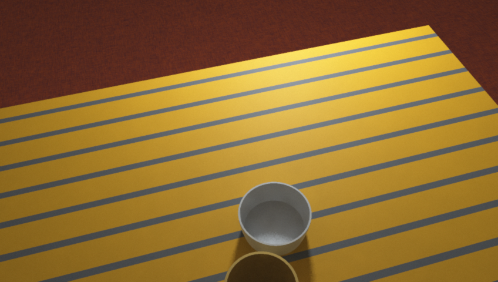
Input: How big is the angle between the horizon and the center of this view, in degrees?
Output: 50 deg
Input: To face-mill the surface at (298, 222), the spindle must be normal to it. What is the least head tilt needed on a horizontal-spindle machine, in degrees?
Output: 90 deg
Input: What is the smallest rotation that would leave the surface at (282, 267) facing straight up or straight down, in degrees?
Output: 82 deg
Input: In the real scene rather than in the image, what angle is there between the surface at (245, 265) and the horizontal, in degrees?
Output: 82 deg
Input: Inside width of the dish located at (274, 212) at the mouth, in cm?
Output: 9.6 cm
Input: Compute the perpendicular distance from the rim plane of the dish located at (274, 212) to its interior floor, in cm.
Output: 3.8 cm
